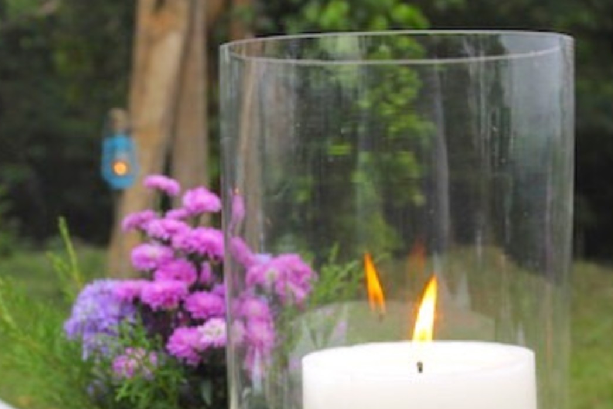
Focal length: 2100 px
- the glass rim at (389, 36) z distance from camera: 0.933 m.
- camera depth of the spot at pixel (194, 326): 1.169 m.
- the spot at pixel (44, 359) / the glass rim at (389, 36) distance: 0.357 m.
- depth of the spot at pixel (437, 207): 0.920 m.
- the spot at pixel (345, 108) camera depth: 0.905 m.
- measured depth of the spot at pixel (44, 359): 1.203 m.
